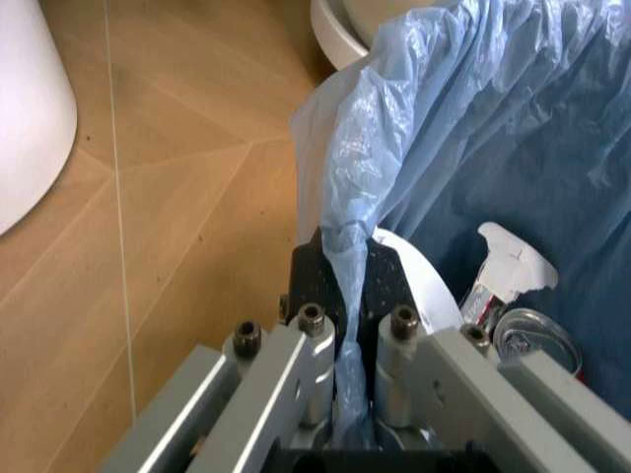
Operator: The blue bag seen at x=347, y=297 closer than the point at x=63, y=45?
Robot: yes
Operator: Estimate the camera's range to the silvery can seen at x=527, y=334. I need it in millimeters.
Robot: roughly 217 mm
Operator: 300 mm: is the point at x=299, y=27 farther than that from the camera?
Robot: yes
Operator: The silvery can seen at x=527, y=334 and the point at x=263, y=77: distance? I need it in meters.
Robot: roughly 0.526 m
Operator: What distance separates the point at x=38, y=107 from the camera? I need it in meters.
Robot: roughly 0.387 m
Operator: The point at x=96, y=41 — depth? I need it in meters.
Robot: roughly 0.561 m
